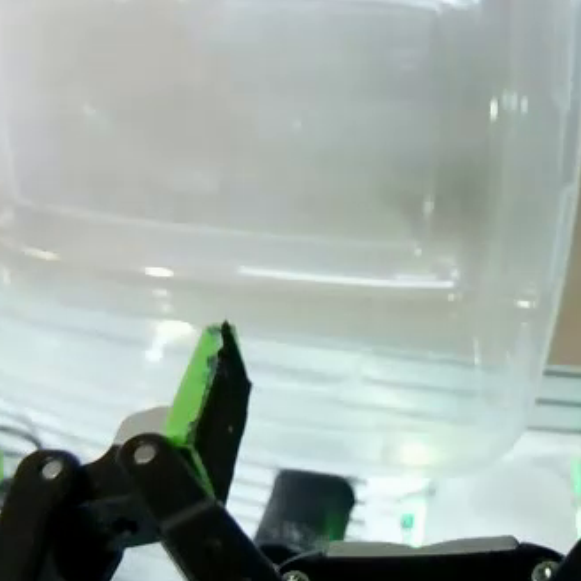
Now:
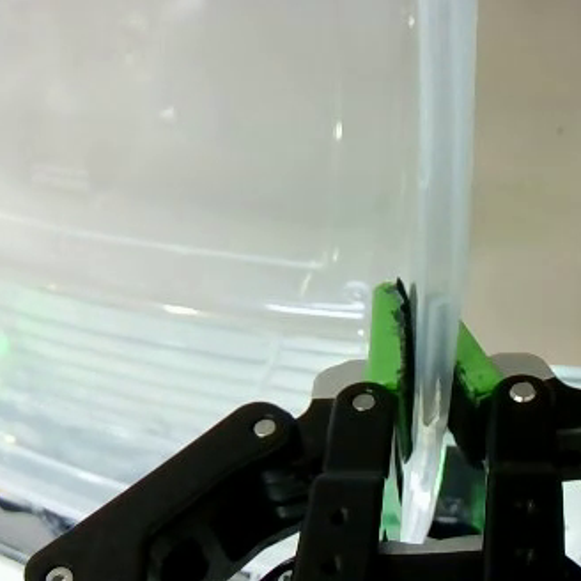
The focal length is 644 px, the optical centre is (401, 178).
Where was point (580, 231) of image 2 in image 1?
[316, 150]
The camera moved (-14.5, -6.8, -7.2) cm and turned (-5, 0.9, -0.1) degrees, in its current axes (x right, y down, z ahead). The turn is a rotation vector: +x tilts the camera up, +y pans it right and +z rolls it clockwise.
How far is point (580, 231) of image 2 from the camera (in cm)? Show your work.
Match in image 1: (316, 150)
Lens distortion: small
Corrected for the turn = (316, 150) rotated by (5, -0.9, 0.1) degrees = (305, 93)
Disparity in x = 305 - 580 = -275 px
Pixels from centre = 305 - 401 = -96 px
Depth = (focal length × move right - pixels from centre × move ahead) / disparity = (644 × (-14.5) - (-96) × (-7.2)) / (-275) = (-9338 - 691.2) / (-275) = -10029.2 / (-275) = 36.5 cm
